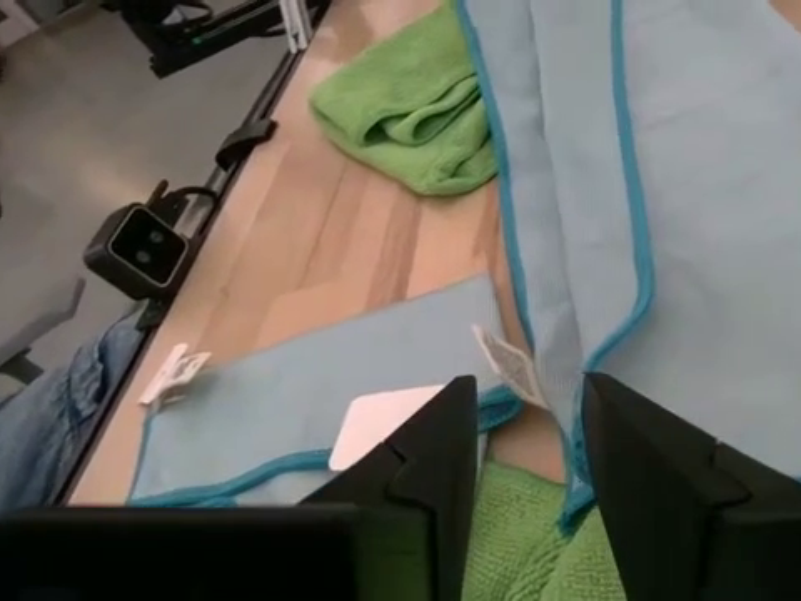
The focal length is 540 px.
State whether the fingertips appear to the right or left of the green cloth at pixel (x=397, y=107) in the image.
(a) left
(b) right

b

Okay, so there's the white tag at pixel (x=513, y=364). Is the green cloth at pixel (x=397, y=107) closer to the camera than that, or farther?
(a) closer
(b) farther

b

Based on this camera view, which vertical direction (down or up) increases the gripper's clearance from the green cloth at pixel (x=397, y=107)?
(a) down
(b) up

a

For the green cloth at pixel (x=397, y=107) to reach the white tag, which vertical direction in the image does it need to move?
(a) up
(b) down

b

